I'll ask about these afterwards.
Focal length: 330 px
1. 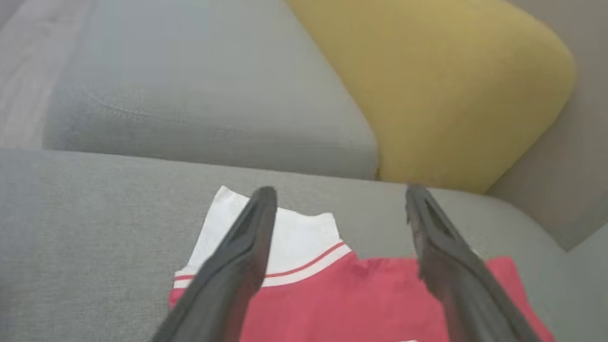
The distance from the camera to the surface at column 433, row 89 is 0.630 meters.
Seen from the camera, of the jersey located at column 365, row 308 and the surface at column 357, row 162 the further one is the surface at column 357, row 162.
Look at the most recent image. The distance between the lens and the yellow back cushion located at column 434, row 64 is 0.638 meters.
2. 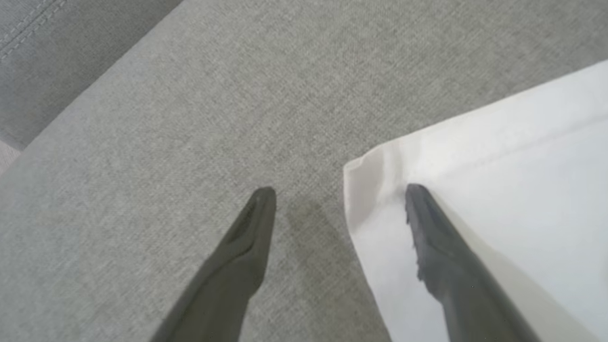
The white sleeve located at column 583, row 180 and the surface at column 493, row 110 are 0.032 meters apart.
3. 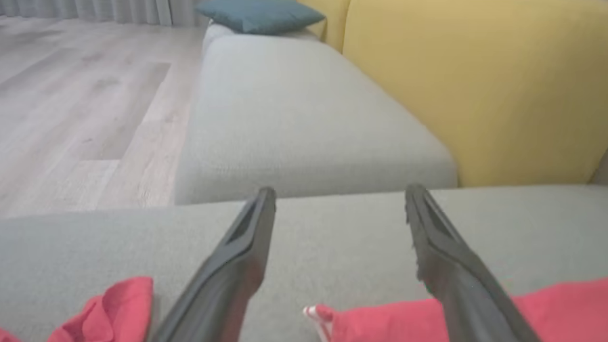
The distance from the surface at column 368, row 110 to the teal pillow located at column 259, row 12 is 1.010 meters.
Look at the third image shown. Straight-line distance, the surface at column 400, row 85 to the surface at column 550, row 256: 0.732 meters.
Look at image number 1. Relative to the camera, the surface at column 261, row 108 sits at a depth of 0.569 meters.
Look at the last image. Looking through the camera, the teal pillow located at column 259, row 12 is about 1.533 meters away.
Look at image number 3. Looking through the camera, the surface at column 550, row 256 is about 0.361 meters away.
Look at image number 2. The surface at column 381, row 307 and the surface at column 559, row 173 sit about 0.064 meters from each other.
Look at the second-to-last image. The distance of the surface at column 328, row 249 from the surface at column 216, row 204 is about 0.043 meters.
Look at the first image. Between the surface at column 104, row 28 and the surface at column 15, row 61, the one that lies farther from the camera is the surface at column 15, row 61.
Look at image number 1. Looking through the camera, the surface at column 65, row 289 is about 0.235 meters away.
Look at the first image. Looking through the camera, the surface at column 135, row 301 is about 0.244 meters away.
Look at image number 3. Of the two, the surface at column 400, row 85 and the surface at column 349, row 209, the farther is the surface at column 400, row 85.
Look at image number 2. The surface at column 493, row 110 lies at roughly 0.096 meters from the camera.
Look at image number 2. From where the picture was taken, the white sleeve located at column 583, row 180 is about 0.083 meters away.
